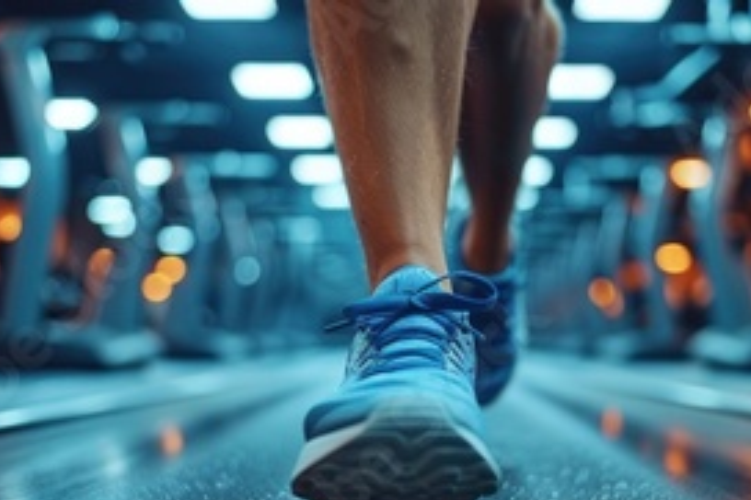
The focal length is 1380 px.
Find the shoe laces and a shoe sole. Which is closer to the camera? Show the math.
Shoe laces: at (421, 305), depth ~ 84.6 cm
Shoe sole: at (398, 462), depth ~ 74.1 cm
Depths: 74.1 < 84.6
Answer: shoe sole
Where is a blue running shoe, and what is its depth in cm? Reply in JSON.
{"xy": [404, 404], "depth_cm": 73.7}
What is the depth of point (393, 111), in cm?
88.9
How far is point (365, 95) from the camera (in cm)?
88.5
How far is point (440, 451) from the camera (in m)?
0.738
